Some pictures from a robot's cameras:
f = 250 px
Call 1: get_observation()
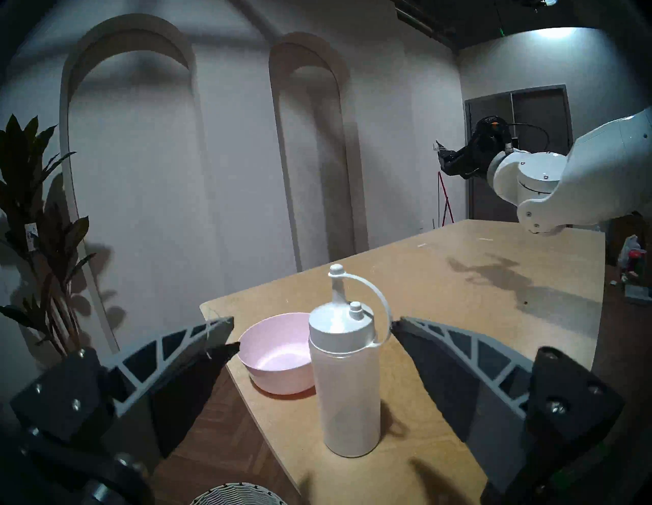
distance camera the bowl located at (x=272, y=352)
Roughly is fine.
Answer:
approximately 0.3 m
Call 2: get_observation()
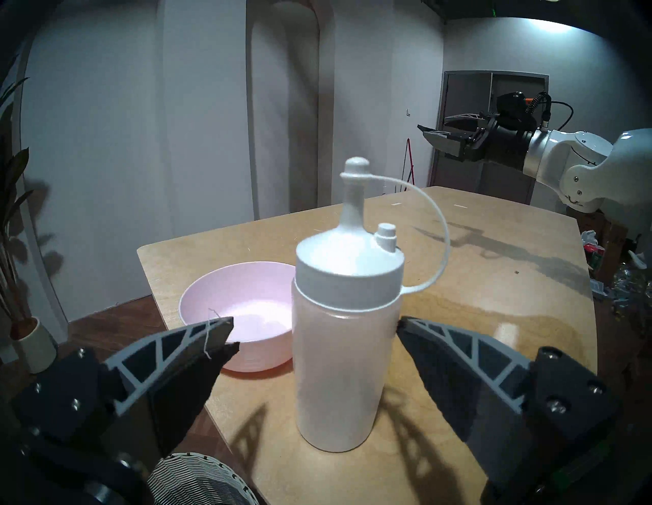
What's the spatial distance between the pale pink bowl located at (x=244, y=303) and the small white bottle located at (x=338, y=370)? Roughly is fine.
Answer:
approximately 0.2 m
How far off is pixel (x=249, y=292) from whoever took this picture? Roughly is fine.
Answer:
approximately 0.3 m
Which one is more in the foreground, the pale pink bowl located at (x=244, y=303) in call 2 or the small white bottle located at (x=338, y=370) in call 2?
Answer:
the small white bottle
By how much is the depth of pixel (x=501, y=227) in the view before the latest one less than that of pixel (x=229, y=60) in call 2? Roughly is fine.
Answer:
0.4 m
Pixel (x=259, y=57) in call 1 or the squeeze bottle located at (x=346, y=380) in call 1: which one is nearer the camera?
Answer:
the squeeze bottle located at (x=346, y=380) in call 1
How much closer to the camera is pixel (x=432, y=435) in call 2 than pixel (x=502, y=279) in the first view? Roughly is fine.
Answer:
0.3 m
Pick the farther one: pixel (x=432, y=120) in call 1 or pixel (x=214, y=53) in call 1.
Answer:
pixel (x=432, y=120) in call 1
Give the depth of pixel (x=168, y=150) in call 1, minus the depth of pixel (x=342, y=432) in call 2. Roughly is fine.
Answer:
1.3 m
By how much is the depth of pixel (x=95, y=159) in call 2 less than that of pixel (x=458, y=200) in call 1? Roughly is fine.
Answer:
2.6 m
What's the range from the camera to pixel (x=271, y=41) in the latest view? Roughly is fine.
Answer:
approximately 1.6 m
